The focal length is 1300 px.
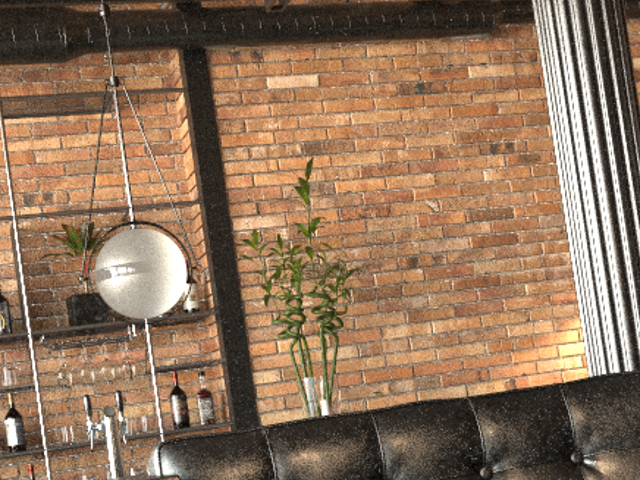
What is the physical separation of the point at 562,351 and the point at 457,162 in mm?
1192

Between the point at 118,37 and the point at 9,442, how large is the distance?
2.04 metres

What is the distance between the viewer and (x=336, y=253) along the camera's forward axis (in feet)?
22.5

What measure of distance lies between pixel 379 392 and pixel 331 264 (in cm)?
72

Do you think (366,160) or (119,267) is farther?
(366,160)

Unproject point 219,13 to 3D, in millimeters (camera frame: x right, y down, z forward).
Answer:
(-492, -1111, 6628)

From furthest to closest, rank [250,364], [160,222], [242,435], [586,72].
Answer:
[160,222] → [250,364] → [586,72] → [242,435]

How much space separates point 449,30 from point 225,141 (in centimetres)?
134

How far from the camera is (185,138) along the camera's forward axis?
7.03m

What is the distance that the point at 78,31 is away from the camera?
6399 millimetres

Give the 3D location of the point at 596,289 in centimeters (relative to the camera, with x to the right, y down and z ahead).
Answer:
(60, 11, 281)

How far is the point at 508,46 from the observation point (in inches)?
289

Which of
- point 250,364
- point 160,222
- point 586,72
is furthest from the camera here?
point 160,222

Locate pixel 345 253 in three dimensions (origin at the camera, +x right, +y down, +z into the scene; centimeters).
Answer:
(13, 7, 650)

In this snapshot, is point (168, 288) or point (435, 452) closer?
point (435, 452)

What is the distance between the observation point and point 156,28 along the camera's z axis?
6.52 m

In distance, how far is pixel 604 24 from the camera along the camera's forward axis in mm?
2861

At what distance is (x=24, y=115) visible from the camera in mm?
6936

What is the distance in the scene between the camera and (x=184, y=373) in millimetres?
6923

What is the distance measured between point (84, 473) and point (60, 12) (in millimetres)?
2291

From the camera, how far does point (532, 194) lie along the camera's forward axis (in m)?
7.22

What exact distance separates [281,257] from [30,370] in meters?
1.40
